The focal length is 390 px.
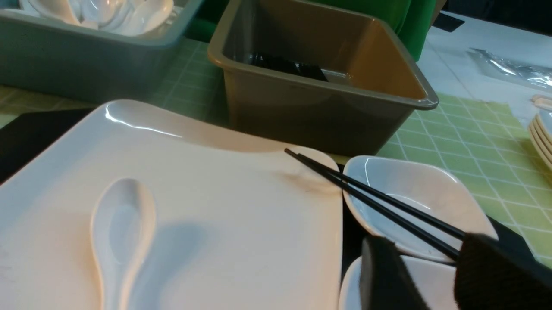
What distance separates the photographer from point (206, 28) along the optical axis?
2.036 ft

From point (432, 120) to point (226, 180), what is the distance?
1.120ft

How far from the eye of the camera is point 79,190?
1.037 feet

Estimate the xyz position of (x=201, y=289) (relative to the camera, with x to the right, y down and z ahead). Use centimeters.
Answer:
(-5.6, 8.6, 26.5)

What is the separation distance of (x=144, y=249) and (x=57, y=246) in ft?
0.19

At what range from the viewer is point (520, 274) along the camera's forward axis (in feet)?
0.29

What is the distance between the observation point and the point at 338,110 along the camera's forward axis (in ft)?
1.26

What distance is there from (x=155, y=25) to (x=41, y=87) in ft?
0.48

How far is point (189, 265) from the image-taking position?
0.28 meters

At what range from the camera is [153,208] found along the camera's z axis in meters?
0.30

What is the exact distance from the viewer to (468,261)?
0.338ft

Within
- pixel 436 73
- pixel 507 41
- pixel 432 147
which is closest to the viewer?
pixel 432 147

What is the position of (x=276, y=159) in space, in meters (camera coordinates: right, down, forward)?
(-0.007, -0.002, 0.393)

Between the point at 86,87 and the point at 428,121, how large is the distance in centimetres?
43.6

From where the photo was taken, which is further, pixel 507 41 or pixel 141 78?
pixel 507 41

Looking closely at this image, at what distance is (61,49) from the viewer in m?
0.36

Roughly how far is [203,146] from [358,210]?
0.17 m

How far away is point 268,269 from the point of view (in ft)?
0.95

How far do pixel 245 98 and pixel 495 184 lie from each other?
0.30 metres

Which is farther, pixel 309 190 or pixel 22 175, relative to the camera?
pixel 309 190

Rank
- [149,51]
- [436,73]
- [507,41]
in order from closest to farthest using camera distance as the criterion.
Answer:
1. [149,51]
2. [436,73]
3. [507,41]

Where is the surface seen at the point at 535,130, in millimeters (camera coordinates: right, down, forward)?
(342, -43, 533)
